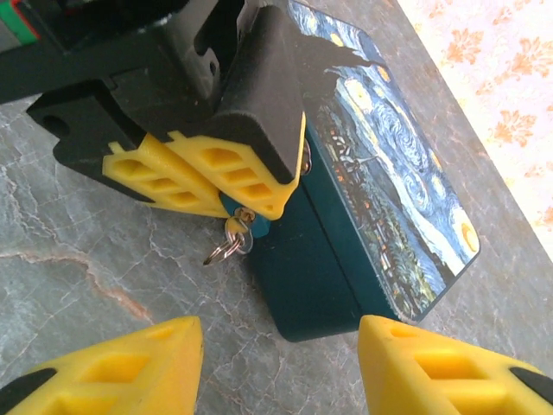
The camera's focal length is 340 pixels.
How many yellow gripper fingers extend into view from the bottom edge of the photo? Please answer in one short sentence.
Two yellow gripper fingers extend into view from the bottom edge.

distance from the spot located at (235,237) to the point at (403,124)? A rough figure will do.
About 14cm.

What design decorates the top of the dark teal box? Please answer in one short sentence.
The top bears a painting of a swirling blue night sky with glowing yellow lights above a village.

which one is more distant the point at (391,130) or the point at (66,271)
The point at (391,130).

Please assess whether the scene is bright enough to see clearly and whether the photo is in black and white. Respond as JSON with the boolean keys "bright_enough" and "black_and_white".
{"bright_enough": true, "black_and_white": false}

Which object lies further away from the lens, the spot located at (235,237) or the point at (79,390)?
The spot located at (235,237).

